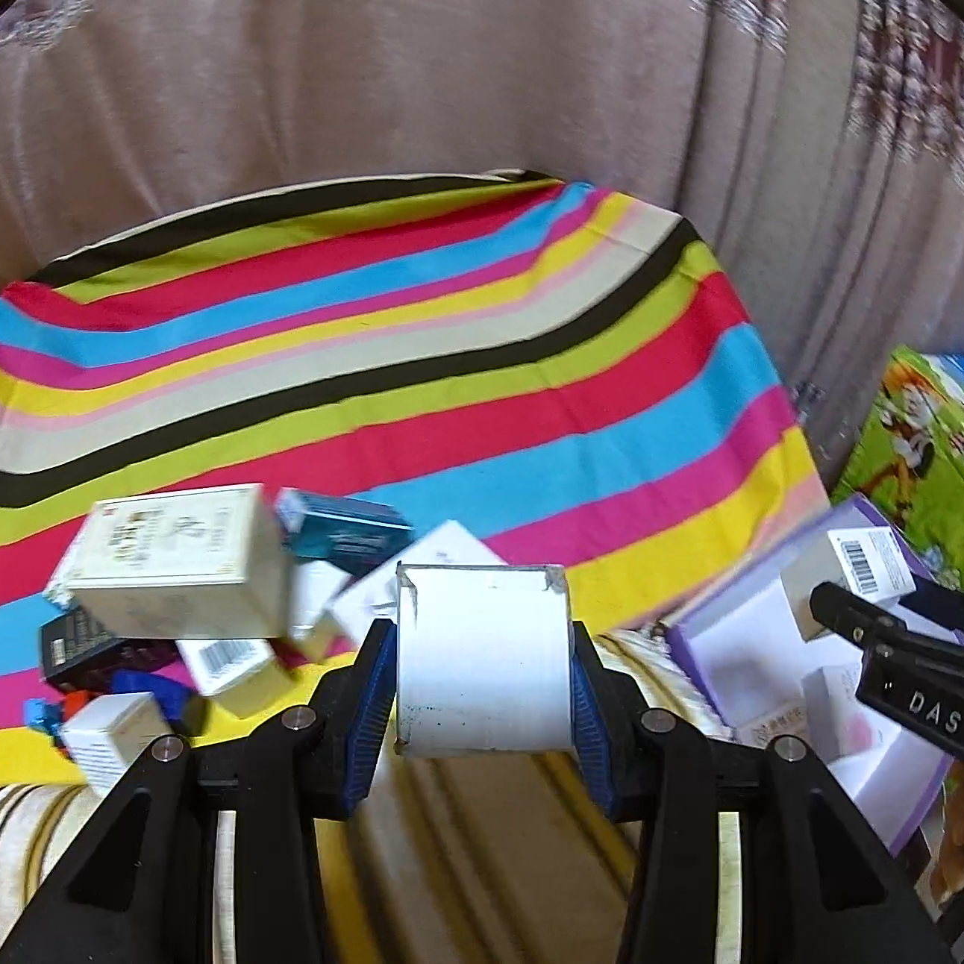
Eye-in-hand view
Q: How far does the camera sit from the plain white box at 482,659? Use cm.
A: 10.3 centimetres
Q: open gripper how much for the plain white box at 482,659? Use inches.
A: 1.6 inches
